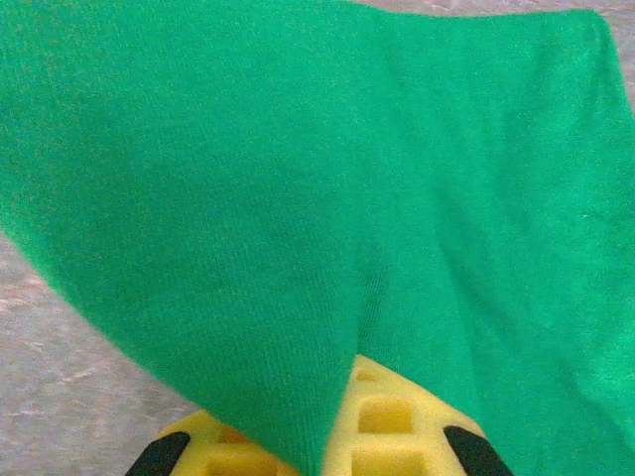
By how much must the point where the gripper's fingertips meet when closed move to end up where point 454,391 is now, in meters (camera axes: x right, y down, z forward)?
(0.056, 0.027, 0.063)

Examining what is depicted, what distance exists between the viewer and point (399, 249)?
156mm

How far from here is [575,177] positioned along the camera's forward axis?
0.603 feet

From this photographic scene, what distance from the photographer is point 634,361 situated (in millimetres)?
171

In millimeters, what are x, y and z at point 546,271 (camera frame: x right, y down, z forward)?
(106, 15, 175)

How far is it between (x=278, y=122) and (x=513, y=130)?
0.355ft

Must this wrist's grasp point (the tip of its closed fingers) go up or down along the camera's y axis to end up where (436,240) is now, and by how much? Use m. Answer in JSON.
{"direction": "up", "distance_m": 0.034}

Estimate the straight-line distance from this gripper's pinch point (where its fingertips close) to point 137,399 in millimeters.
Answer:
91

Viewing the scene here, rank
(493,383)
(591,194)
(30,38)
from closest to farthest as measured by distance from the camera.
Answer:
(30,38) → (493,383) → (591,194)

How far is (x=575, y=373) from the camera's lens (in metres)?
0.170

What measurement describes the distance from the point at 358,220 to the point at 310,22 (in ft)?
0.290

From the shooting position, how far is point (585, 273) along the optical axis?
0.178m

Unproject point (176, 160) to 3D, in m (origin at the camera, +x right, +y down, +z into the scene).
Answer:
(-0.054, -0.031, 0.155)

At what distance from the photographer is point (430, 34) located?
0.172m

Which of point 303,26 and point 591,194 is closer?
point 303,26

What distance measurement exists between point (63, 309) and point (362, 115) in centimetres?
13.7

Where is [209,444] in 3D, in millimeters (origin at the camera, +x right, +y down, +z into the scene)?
(-16, 32, 61)

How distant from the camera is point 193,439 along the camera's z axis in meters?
0.062

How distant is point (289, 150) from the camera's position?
0.156 meters

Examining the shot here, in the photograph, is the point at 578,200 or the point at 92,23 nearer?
the point at 92,23

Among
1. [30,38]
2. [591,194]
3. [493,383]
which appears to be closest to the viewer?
[30,38]

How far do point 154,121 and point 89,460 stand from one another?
131 mm

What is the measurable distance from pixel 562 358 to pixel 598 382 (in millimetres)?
19

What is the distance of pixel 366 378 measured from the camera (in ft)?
0.273

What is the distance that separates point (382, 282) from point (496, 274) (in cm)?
5.7

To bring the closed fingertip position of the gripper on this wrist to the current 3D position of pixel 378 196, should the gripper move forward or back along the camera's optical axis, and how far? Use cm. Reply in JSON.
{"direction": "forward", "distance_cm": 6.3}
